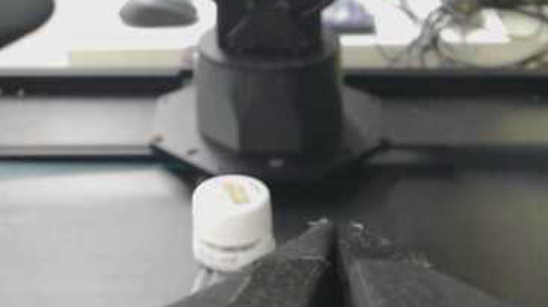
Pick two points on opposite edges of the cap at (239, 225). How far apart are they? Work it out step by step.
True size ≈ 3.1 cm
Opposite edges: (191, 225), (272, 225)
Apparent size = 272 - 191 = 81 px
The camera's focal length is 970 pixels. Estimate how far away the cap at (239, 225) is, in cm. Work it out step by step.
Depth = focal length · true size / apparent size = 970 · 3.1 / 81 = 37.1 cm
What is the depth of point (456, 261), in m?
0.698
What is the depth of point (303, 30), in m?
0.749
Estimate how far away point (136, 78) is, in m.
0.965
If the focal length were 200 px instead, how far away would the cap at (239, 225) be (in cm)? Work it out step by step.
Depth = focal length · true size / apparent size = 200 · 3.1 / 81 = 7.7 cm
